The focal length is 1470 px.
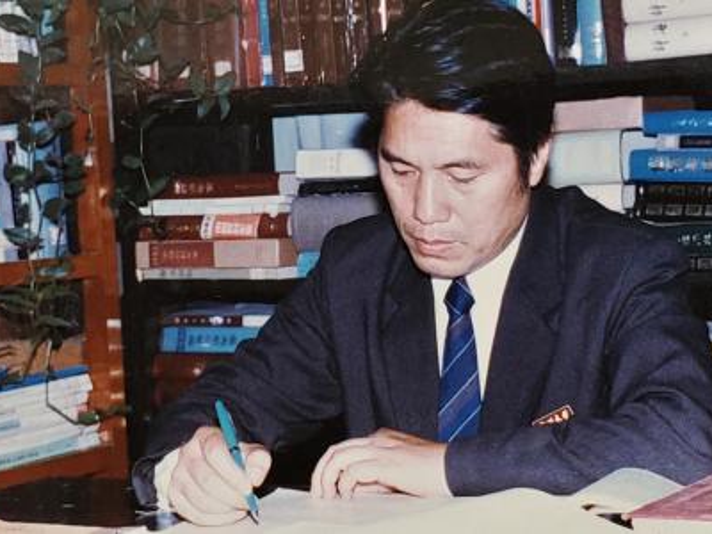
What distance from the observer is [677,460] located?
4.93ft

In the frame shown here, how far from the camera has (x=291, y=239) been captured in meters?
3.32

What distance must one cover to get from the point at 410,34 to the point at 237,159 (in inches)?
67.7

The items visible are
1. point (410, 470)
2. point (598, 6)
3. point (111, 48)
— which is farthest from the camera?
point (111, 48)

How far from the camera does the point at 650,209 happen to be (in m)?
2.92

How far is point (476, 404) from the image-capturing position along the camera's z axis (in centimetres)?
191

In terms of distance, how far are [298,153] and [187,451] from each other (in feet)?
5.93

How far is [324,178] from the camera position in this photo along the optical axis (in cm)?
328

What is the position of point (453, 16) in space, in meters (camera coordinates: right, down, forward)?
(0.12, -0.32, 1.86)

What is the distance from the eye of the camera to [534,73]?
189cm

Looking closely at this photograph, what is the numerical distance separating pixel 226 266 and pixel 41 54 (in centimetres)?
62

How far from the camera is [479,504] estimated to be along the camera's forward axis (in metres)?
1.23

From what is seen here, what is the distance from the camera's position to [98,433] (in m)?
3.44

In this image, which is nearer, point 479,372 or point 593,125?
point 479,372

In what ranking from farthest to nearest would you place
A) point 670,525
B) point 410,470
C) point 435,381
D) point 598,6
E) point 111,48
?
point 111,48 → point 598,6 → point 435,381 → point 410,470 → point 670,525

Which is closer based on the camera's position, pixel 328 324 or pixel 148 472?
pixel 148 472

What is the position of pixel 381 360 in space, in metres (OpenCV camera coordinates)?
(0.04, 0.13, 1.99)

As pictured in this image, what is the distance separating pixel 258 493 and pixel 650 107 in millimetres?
1695

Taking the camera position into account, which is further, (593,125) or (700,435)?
(593,125)

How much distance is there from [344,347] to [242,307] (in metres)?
1.46

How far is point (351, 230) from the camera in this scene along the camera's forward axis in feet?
7.07

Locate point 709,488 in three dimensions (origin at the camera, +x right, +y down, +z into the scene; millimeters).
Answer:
(248, 156, 1026)

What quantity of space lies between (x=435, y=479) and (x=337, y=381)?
682mm
